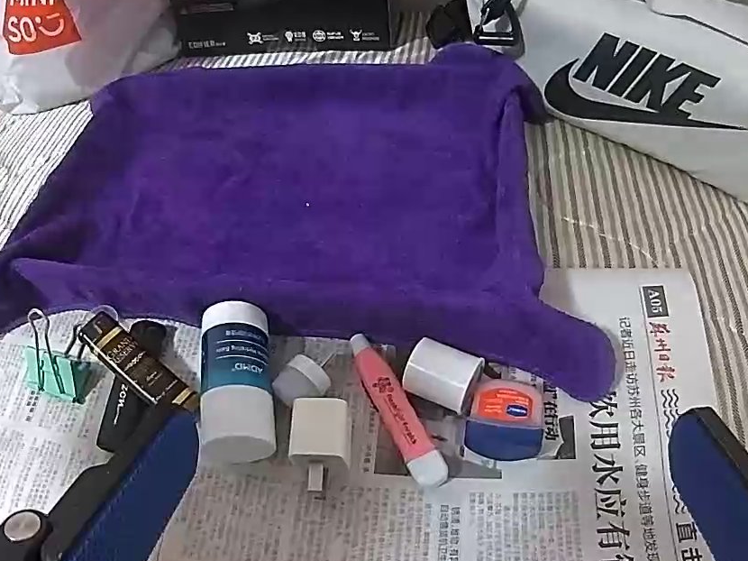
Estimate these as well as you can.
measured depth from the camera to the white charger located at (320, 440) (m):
0.228
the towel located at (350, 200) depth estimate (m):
0.348
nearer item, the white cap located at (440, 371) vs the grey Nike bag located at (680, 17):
white cap
